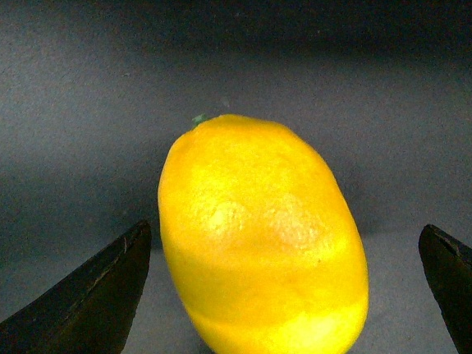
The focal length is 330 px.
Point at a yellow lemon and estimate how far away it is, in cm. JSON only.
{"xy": [263, 249], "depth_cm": 7.6}
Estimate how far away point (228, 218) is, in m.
0.077
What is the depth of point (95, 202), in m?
0.123
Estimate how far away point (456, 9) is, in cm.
14.0
